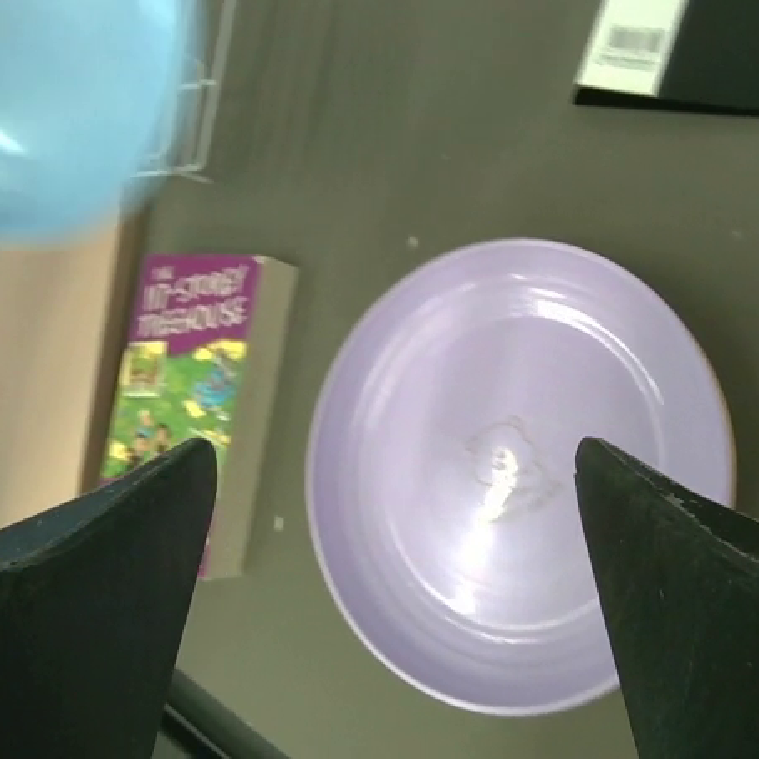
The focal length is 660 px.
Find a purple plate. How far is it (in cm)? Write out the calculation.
Location: (509, 350)
Edge pixels: (386, 664), (631, 275)
Apparent size = sqrt((631 - 386)^2 + (664 - 275)^2) = 460 px
Actual size: about 19.6 cm
Depth = focal length * actual size / apparent size = 660 * 19.6 / 460 = 28.1 cm
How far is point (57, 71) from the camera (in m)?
0.25
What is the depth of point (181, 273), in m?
0.45
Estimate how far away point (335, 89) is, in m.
0.43
